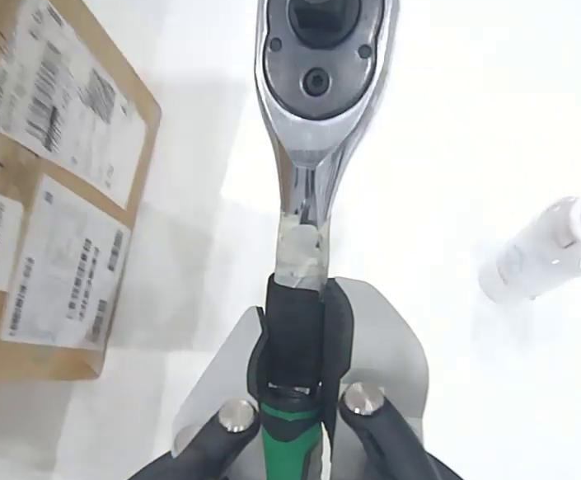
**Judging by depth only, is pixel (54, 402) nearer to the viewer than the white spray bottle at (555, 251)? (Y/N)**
N

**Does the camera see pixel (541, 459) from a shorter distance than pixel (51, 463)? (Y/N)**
Y

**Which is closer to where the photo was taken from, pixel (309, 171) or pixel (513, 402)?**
pixel (309, 171)

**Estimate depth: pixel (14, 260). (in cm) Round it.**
23

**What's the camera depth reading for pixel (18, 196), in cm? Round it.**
23

